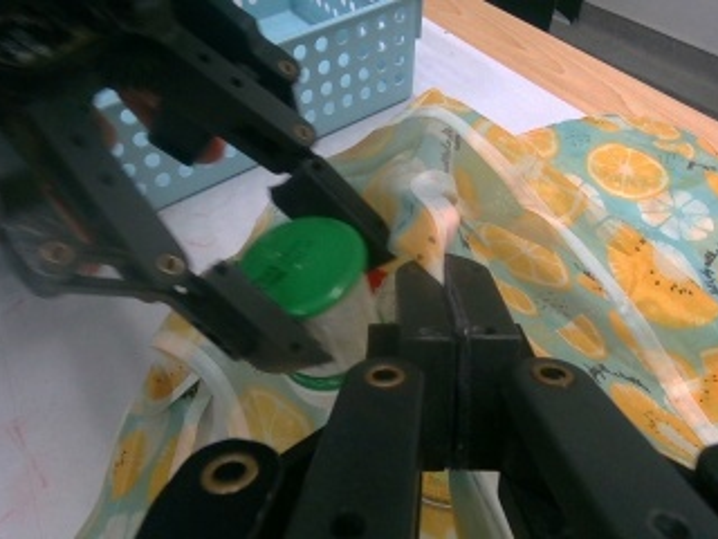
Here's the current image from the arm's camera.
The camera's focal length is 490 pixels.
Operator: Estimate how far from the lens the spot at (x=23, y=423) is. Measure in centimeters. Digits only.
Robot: 24.0
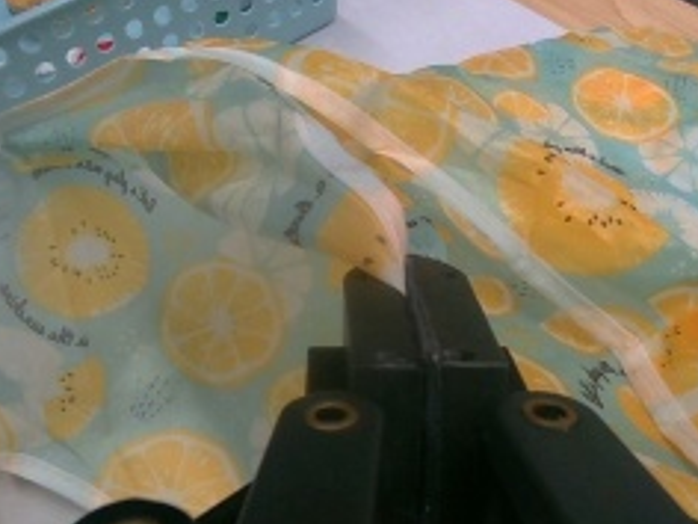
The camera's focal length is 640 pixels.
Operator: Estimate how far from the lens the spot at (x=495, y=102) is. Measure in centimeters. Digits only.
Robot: 32.0
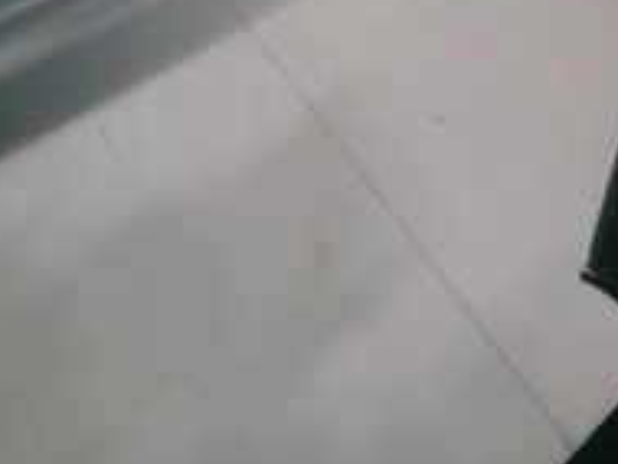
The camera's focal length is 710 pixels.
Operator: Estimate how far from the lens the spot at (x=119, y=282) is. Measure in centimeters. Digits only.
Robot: 12.3
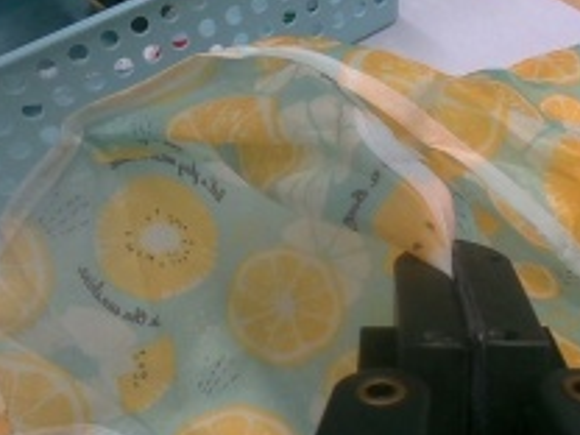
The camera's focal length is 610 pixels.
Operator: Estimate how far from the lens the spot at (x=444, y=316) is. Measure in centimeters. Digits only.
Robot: 8.7
